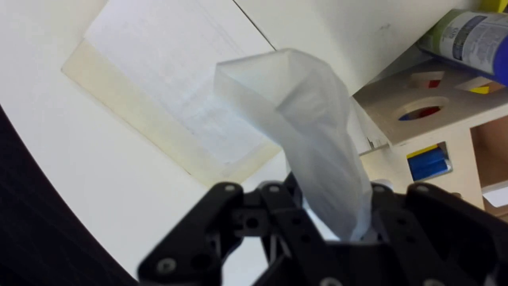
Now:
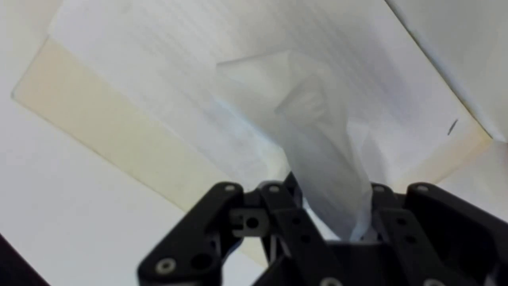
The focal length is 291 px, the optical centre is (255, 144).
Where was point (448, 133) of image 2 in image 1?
hidden
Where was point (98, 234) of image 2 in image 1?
[97, 161]
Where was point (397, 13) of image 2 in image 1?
[264, 34]
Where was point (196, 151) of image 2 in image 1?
[159, 107]
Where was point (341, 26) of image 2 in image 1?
[235, 39]
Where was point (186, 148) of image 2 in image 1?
[153, 105]
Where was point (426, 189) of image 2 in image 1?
on the gripper
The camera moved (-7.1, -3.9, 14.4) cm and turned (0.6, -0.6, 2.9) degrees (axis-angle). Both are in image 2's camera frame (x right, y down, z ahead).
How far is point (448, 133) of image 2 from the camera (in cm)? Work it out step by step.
Same point in image 1: hidden, so can't triangulate
Estimated depth ≈ 19.5 cm
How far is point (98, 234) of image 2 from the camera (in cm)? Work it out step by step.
Same point in image 1: (97, 161)
Lens distortion: small
With the camera's turn undone = (97, 161) rotated by (-0.6, 0.6, -2.9) degrees = (102, 172)
Parallax in y = 172 - 234 = -62 px
Pixels from centre = 172 - 144 = 28 px
Depth = (focal length · move down - pixels from centre · move ahead) / parallax = (291 · (-3.9) - 28 · 14.4) / (-62) = (-1134.9 - 403.2) / (-62) = -1538.1 / (-62) = 24.8 cm
